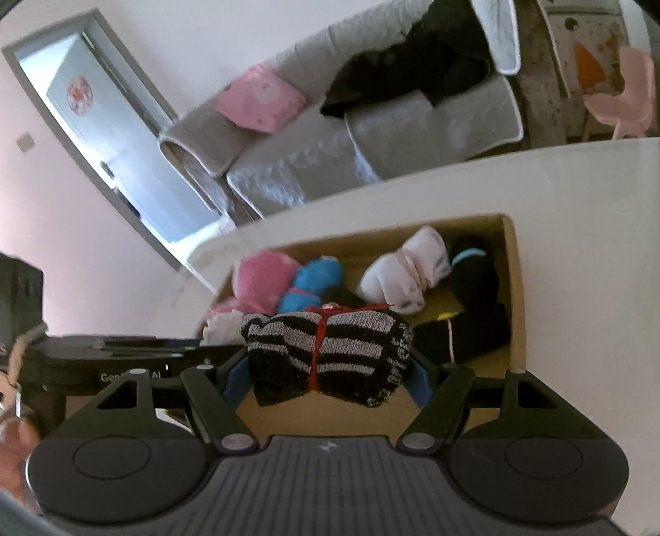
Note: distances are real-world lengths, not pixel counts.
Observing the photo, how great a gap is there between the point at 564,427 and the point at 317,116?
1.311 meters

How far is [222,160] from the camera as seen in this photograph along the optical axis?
49.24 inches

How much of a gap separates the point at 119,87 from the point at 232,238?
188.7 cm

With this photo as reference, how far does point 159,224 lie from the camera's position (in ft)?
7.582

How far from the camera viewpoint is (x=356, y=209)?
1.383 ft

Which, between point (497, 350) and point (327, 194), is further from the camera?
point (327, 194)

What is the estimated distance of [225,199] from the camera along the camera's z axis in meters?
1.364

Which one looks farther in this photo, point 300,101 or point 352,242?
point 300,101

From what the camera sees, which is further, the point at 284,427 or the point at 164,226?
the point at 164,226

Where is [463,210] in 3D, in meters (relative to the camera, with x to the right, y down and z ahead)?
(0.150, -0.079, 0.315)

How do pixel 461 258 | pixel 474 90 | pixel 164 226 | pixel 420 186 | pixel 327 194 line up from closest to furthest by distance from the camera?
1. pixel 461 258
2. pixel 420 186
3. pixel 474 90
4. pixel 327 194
5. pixel 164 226

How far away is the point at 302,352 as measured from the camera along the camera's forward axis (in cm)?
11.8

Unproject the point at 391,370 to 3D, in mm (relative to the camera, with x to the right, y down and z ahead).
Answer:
(23, 33, 109)

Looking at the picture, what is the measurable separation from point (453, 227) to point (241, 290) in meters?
0.214

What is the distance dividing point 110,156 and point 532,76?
262.7 centimetres

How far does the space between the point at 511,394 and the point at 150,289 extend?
5.581 feet

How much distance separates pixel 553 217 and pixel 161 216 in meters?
2.615

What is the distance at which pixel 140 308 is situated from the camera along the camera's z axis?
1380 millimetres

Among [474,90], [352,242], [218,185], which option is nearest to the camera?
[352,242]

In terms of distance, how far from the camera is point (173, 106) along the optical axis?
63.75 inches

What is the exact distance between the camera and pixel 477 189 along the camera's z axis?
32.5 cm

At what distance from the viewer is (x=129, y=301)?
4.354 ft

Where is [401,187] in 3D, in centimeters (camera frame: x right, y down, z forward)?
(9.9, -13.0, 40.2)
